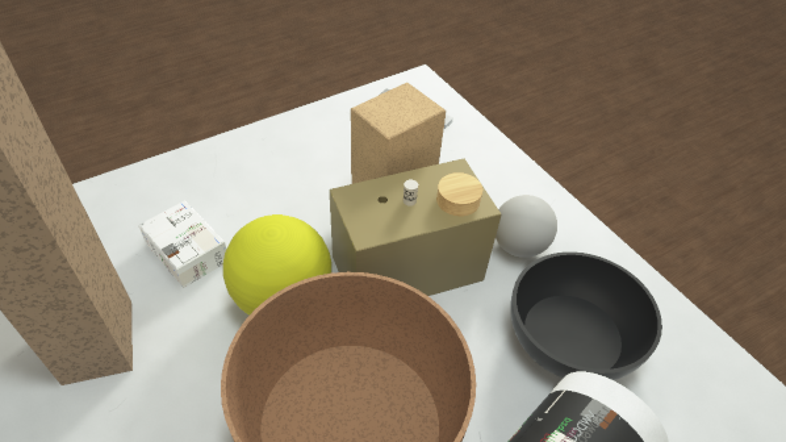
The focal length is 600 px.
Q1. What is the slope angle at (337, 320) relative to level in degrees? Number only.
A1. 78

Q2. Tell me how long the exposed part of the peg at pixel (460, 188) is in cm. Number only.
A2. 1.0

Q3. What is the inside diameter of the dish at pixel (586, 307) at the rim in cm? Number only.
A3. 8.2

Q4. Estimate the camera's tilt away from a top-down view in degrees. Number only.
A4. 43

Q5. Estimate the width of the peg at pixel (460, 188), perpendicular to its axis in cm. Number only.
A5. 2.6

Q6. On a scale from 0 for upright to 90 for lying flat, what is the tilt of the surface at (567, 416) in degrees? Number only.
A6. 60

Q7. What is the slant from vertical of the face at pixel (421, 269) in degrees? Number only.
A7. 0

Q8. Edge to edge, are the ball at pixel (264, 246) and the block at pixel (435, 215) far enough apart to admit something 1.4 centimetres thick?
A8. No

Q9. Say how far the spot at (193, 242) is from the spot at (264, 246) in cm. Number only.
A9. 8.2

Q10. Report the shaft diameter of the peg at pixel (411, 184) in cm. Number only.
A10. 0.8

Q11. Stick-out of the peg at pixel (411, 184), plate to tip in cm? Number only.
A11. 1.4

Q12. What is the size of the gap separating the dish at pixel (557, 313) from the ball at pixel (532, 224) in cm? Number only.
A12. 1.4

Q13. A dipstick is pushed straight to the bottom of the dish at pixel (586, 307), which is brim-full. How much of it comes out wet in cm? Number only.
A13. 2.9

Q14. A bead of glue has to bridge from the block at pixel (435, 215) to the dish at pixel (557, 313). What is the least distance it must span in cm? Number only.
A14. 2.3

